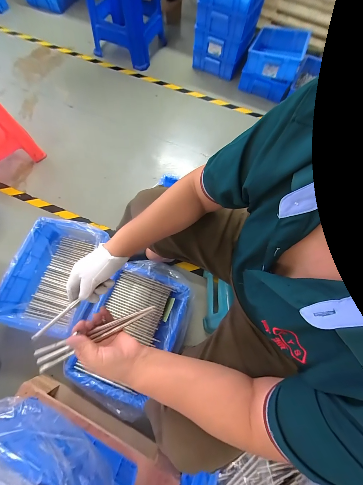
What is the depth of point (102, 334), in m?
0.362
